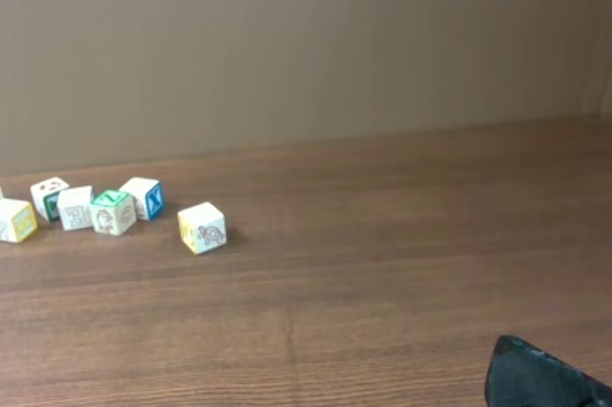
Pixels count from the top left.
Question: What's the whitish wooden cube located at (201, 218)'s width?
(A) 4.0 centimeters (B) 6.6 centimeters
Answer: (A)

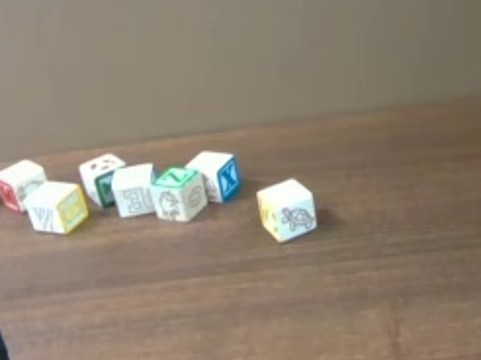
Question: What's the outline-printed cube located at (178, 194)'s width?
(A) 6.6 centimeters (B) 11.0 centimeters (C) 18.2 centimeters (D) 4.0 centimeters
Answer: (D)

